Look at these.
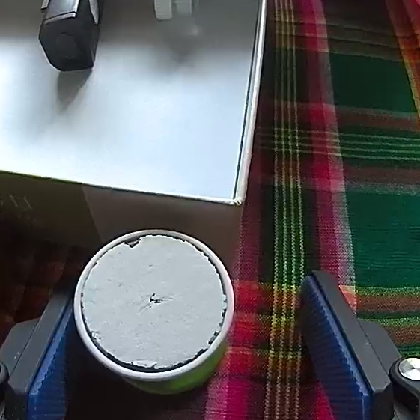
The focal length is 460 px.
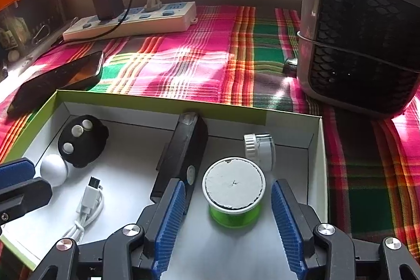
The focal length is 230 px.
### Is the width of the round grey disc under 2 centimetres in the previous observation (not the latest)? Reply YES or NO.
NO.

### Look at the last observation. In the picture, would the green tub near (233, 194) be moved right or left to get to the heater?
right

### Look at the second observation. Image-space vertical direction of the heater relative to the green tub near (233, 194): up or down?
up

